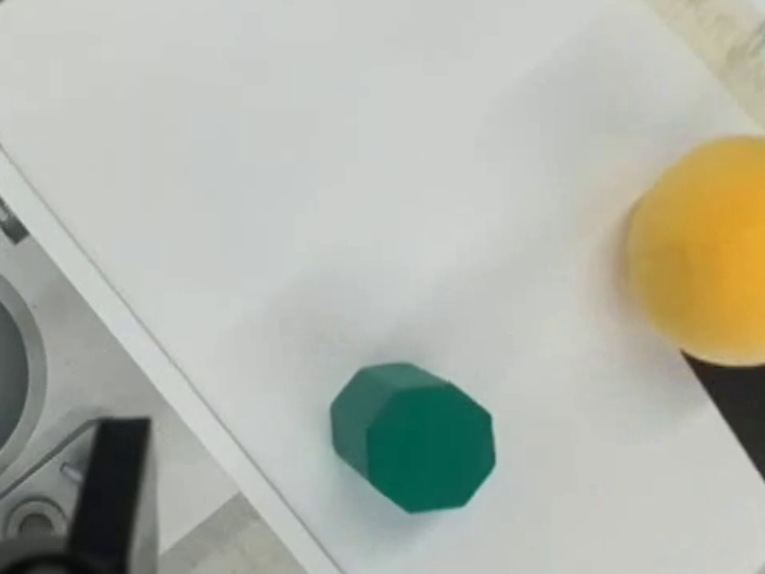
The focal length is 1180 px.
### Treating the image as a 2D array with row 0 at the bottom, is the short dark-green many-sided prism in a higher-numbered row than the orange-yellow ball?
no

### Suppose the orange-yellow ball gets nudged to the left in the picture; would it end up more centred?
yes

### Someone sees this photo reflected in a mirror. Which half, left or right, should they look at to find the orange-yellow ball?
left

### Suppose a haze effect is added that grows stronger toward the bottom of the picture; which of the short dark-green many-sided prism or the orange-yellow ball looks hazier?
the short dark-green many-sided prism

